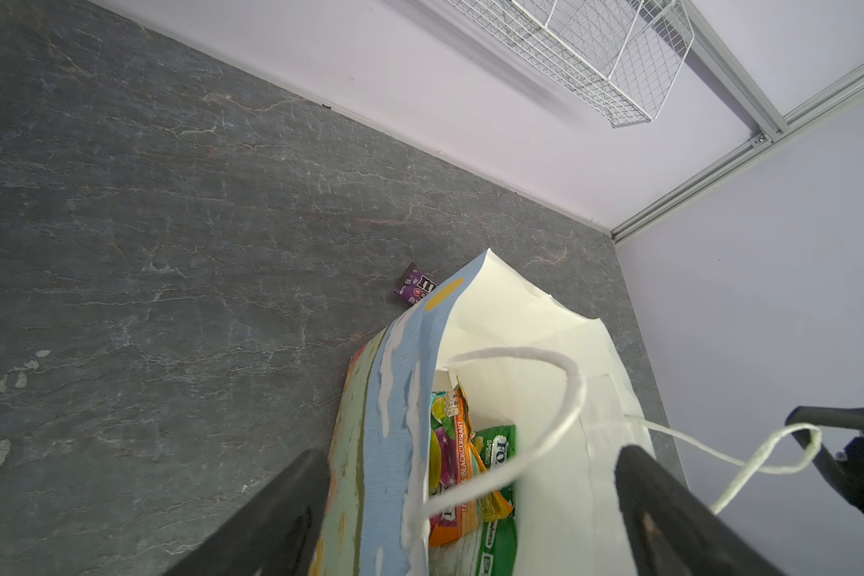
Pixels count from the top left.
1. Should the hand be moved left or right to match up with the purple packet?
left
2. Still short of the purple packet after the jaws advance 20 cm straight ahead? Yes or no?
Yes
